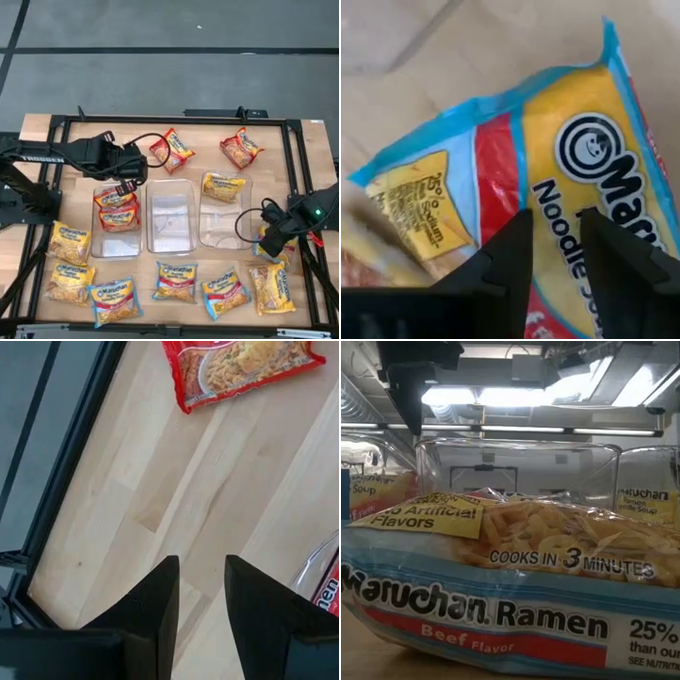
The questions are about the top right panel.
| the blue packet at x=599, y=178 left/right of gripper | Right. |
